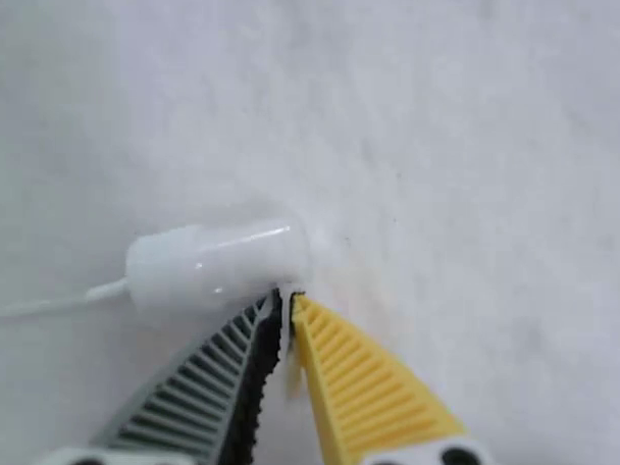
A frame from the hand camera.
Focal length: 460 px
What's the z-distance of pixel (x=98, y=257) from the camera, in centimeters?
15.6cm.
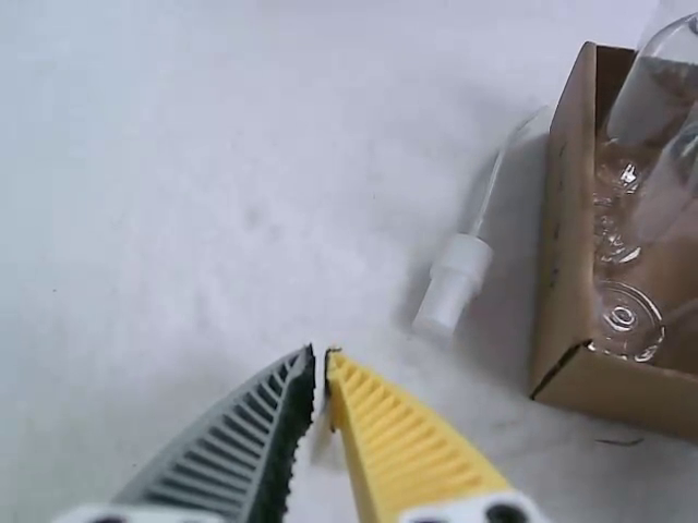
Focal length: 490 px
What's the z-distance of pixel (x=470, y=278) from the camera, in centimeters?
18.6cm.
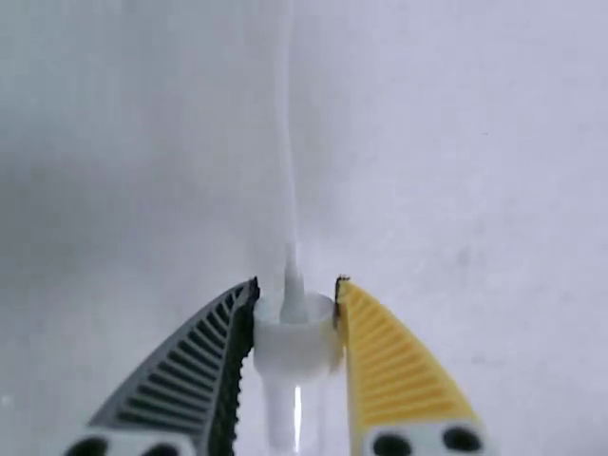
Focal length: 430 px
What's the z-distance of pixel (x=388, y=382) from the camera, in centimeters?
9.3cm.
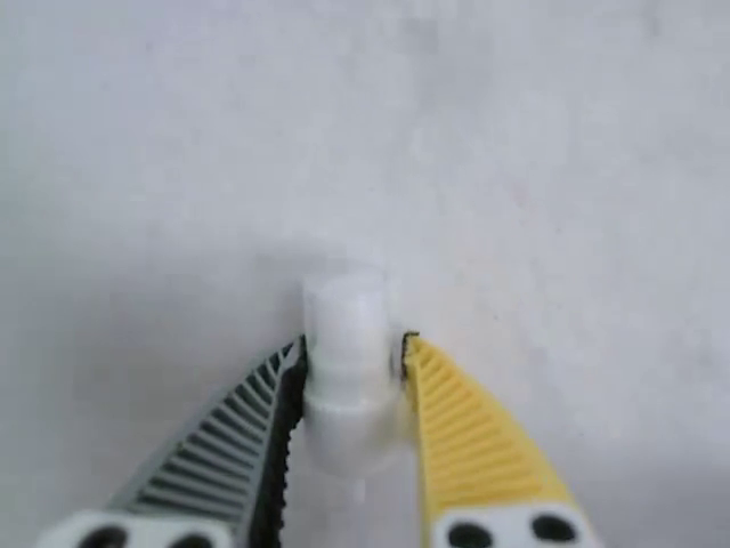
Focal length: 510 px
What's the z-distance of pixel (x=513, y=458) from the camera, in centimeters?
9.2cm.
